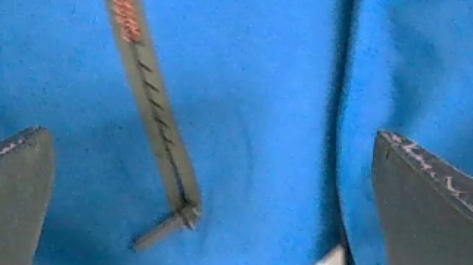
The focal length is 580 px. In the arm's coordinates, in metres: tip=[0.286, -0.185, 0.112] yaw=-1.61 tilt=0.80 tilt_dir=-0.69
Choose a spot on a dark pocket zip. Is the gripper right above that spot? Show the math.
Dark pocket zip: at (131, 22)
Going straight down, the gripper lands at: (104, 73)
Offset right in the image ≈ 0.012 m
Offset up in the image ≈ 0.017 m
Image right, in the arm's axes = (cos(yaw), sin(yaw)) = (cos(-1.61), sin(-1.61)) = (-0.039, -0.999)
Image up, in the arm's axes = (-sin(yaw), cos(yaw)) = (0.999, -0.039)
Move = offset right × image right + offset up × image up = 0.012 × (-0.039, -0.999) + 0.017 × (0.999, -0.039) = (0.017, -0.013) m
Goal = tip + move = (0.286, -0.185) + (0.017, -0.013) = (0.303, -0.198) m
Distance to move = √(0.017² + (-0.013)²) = 0.021 m
Lined up (within 0.02 m)? 0.021 ≥ 0.02, so no
